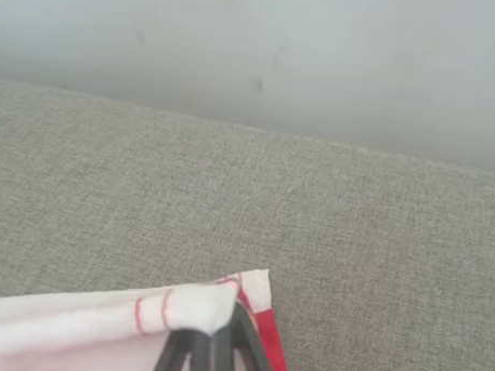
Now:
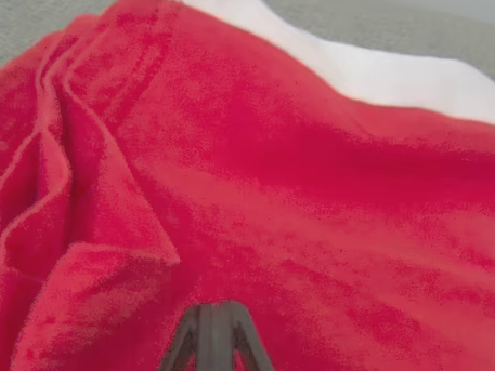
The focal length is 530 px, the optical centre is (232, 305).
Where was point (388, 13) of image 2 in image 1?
[175, 177]
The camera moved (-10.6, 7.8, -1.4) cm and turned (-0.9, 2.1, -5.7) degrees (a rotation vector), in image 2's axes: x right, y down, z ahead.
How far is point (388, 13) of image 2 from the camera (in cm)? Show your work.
Match in image 1: (175, 177)
Lens distortion: small
Without the rotation = (175, 177) rotated by (0.9, -2.1, 5.7) degrees = (169, 162)
Disparity in x = 169 - 388 = -219 px
Pixels from centre = 169 - 232 = -63 px
Depth = (focal length * move right - pixels from centre * move ahead) / disparity = (530 * (-10.6) - (-63) * (-1.4)) / (-219) = (-5618 - 88.2) / (-219) = -5706.2 / (-219) = 26.1 cm
